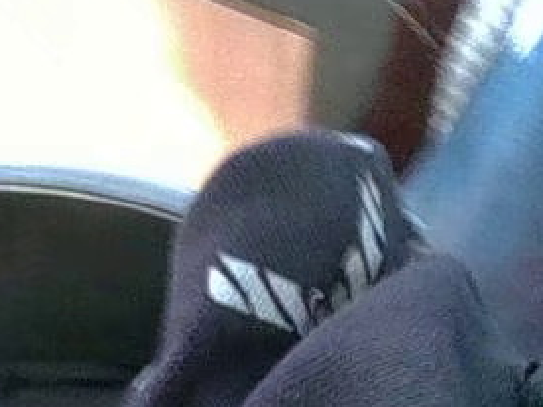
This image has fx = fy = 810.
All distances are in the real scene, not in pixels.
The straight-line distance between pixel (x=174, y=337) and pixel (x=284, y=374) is 2.2 centimetres.
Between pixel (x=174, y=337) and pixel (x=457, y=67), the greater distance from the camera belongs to pixel (x=457, y=67).
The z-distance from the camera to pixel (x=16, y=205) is 22.0 centimetres.
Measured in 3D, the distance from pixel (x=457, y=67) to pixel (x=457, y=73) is 0.3 centimetres.
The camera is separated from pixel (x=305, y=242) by 10.6 centimetres.
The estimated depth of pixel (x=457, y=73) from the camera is 43.2 centimetres.
